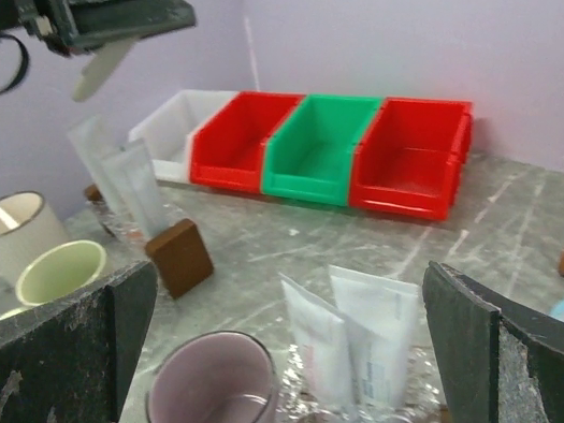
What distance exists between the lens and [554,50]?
513 millimetres

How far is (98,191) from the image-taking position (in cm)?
60.9

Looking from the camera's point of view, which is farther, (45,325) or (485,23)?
(485,23)

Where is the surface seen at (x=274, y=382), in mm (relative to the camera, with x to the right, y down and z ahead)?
(-5, 113, 307)

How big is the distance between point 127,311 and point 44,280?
41.9 cm

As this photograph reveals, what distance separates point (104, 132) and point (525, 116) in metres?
0.519

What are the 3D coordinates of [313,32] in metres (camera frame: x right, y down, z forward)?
(0.052, -0.292, 0.762)

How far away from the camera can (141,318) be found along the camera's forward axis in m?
0.140

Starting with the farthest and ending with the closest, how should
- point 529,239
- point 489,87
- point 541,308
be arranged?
point 489,87 > point 529,239 > point 541,308

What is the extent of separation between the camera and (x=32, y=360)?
0.280ft

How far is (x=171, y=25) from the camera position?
0.325 m

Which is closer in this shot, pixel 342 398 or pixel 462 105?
pixel 342 398

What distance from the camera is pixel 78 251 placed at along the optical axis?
1.653ft

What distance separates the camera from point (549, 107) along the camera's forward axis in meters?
0.550

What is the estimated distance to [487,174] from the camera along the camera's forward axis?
60.3 cm

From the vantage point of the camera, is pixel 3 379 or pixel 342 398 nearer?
pixel 3 379

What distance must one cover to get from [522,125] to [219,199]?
16.54 inches

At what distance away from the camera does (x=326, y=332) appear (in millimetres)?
264

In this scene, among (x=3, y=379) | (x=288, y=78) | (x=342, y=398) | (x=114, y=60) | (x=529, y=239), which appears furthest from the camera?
(x=288, y=78)

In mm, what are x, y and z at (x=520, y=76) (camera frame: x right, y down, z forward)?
(293, -165, 556)

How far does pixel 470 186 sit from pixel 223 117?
1.214 feet

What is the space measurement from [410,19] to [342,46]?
137mm

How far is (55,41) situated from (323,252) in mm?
353
